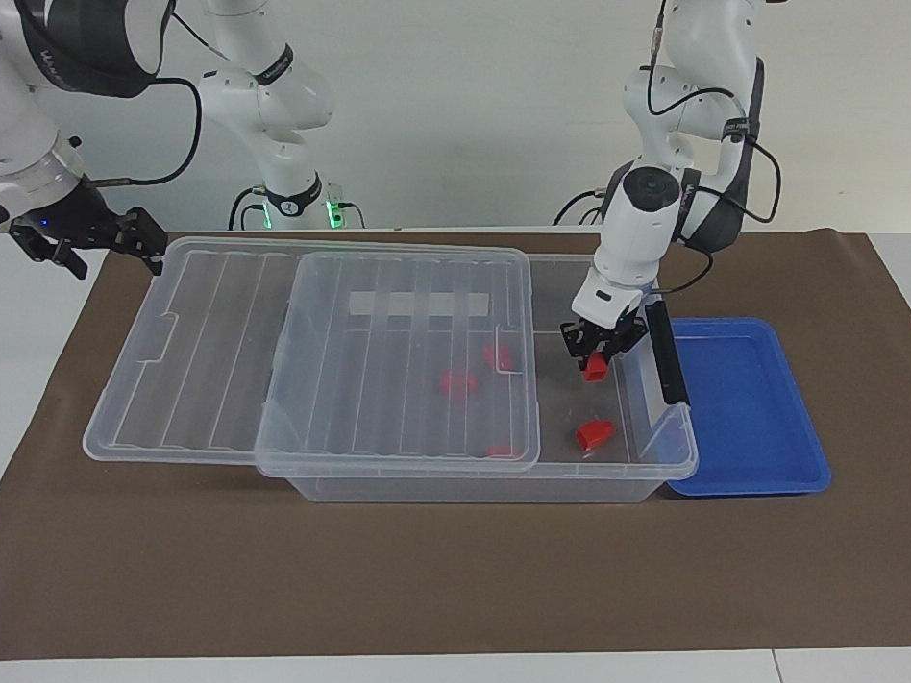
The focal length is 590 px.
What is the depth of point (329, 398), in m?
0.80
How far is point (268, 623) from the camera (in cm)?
80.3
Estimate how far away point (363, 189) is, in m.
1.92
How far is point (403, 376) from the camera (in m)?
0.83
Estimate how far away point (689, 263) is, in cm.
120.5
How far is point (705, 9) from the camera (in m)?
0.74
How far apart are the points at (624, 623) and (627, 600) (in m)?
0.03
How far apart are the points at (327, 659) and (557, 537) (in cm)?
35.7
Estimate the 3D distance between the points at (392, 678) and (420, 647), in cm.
5.0
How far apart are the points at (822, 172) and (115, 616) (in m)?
2.19
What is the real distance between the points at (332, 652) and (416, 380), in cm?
37.6
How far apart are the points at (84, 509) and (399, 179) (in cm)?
132.9
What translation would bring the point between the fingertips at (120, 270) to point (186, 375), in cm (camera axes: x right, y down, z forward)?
4.6, 13.5, 7.5
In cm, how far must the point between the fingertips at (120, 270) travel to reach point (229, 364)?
17.9
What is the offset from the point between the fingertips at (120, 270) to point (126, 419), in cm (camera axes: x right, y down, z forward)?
-1.1, 19.1, 3.0
